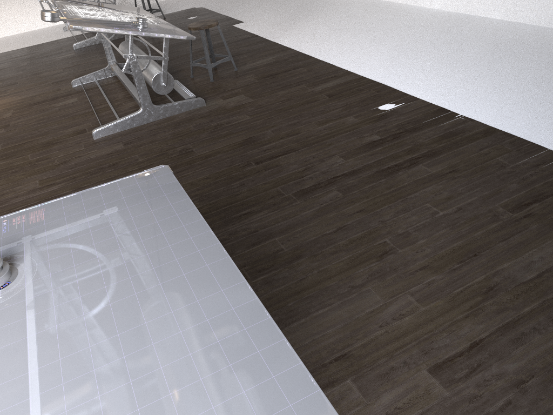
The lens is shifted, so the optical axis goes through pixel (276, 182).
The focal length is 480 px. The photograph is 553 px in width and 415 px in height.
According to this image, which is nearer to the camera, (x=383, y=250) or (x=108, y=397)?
(x=108, y=397)

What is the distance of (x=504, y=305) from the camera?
1862 mm

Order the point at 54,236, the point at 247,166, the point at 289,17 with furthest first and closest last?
the point at 289,17
the point at 247,166
the point at 54,236

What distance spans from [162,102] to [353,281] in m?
2.97

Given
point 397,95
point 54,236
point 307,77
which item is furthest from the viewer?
point 307,77

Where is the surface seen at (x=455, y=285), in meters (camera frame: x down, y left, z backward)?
(0.43, -0.74, -1.98)

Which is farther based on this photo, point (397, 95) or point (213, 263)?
point (397, 95)

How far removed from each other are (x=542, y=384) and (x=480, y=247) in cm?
70

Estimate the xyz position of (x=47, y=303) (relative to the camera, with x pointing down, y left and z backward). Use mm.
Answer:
(271, 514, -1073)

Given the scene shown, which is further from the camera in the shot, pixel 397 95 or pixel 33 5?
pixel 33 5

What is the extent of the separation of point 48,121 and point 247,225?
111 inches

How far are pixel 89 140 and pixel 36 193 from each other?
798mm

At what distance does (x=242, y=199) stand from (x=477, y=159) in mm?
1395

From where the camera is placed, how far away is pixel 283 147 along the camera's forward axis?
3296 mm

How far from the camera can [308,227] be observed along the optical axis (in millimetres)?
2474

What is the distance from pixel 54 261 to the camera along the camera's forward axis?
121 cm

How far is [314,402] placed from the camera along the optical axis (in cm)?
78

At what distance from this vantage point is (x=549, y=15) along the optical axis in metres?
4.66

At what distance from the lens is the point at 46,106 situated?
484 cm

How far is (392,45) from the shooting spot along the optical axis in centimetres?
494

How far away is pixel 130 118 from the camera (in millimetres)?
3967

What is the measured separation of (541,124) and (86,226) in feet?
9.38

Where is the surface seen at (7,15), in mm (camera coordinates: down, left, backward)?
(-3017, 4854, -8640)
